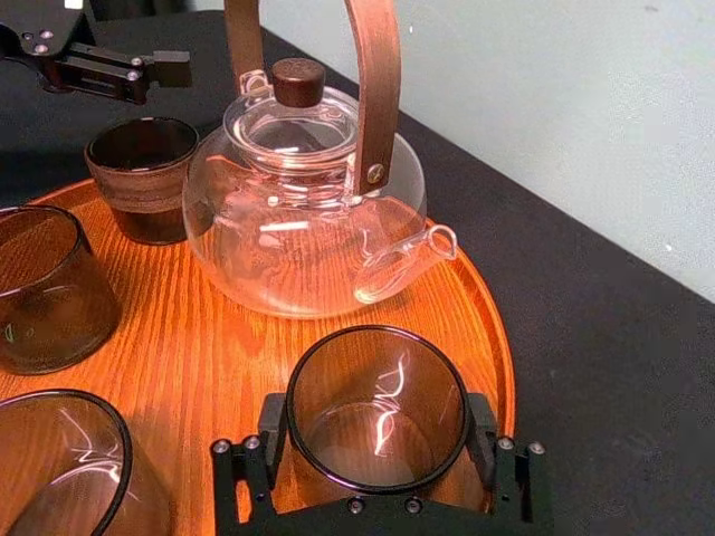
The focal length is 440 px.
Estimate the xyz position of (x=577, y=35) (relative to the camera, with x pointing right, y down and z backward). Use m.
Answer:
(0.149, -0.165, -0.300)

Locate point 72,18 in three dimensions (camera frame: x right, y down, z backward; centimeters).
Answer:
(-15.3, -13.6, -23.1)

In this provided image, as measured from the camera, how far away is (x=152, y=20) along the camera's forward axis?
0.64m

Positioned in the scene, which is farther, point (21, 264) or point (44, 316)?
point (21, 264)

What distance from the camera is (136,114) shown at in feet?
1.43

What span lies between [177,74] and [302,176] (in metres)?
0.11

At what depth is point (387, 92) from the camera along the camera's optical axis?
173 millimetres

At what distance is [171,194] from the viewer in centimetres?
27.0

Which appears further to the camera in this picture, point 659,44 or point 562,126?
point 562,126

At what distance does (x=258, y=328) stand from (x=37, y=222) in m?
0.13

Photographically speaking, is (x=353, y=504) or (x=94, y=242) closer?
(x=353, y=504)

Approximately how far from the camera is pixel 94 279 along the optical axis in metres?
0.22

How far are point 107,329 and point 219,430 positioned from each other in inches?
3.50

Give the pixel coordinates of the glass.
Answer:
[375, 402]

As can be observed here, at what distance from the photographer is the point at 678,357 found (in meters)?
0.25

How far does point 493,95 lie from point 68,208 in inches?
13.64

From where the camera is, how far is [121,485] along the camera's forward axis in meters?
0.13

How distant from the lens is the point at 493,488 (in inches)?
5.73
